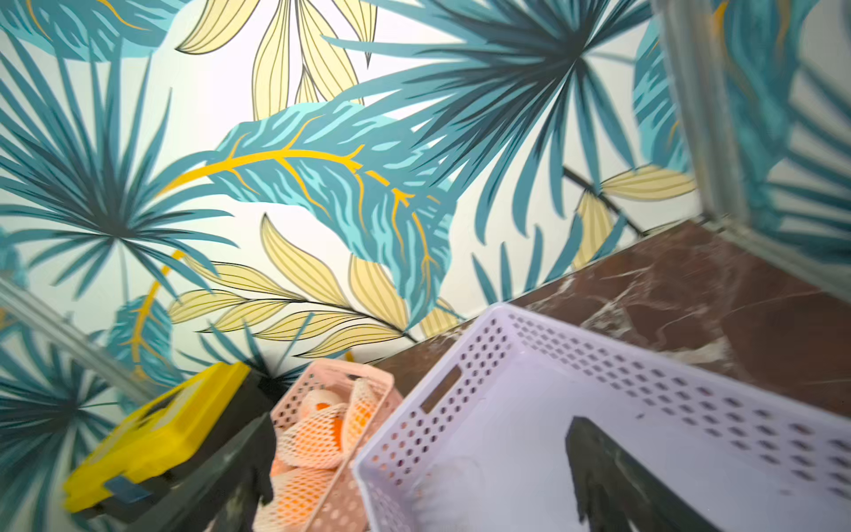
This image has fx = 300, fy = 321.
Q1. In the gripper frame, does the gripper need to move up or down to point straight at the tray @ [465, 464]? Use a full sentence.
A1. In the gripper's frame, pointing straight at the tray @ [465, 464] requires the gripper to move down.

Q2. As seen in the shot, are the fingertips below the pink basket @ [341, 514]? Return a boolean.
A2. False.

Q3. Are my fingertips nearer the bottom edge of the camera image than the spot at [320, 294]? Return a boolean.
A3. True.

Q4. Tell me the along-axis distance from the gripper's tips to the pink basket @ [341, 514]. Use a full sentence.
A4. The approach depth from the fingertips to the pink basket @ [341, 514] is about 12.1 cm.

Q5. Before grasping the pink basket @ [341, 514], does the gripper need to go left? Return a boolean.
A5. true

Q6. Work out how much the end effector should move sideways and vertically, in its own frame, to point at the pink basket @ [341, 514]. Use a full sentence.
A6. The in-plane displacement from the gripper axis to the pink basket @ [341, 514] amounts to 8.8 cm to the left and 30.2 cm down.

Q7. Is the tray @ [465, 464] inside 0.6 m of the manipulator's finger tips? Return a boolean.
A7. true

